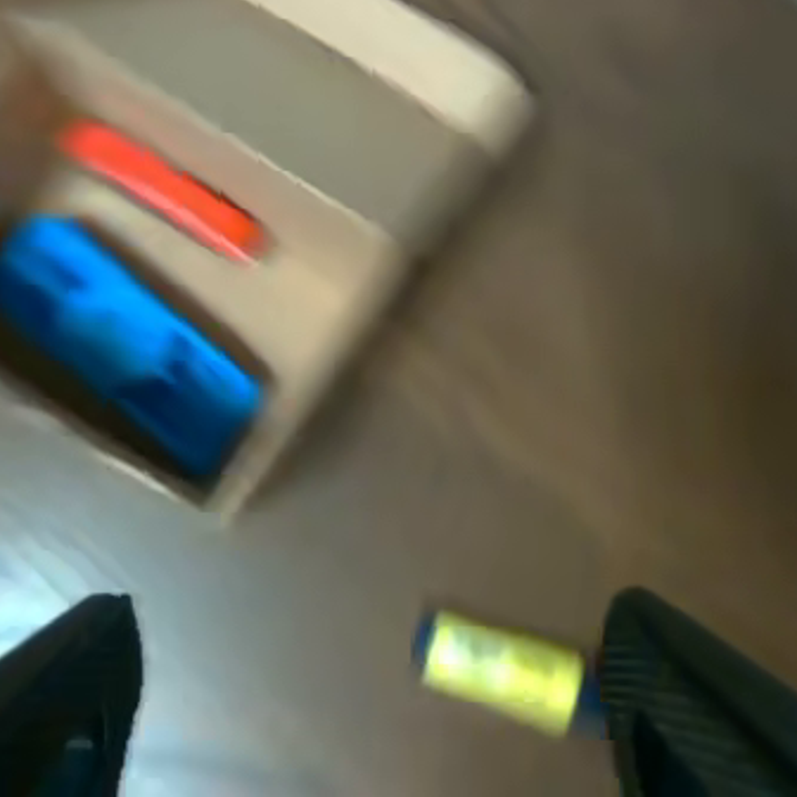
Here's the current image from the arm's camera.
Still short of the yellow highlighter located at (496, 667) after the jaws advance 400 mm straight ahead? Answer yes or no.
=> No
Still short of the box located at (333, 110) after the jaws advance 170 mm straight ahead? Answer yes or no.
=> Yes
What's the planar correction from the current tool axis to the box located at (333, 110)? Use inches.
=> 0.7 in to the left and 1.2 in up
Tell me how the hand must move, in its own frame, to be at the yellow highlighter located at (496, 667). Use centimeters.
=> 6.3 cm to the right, 21.8 cm down and 20.9 cm forward
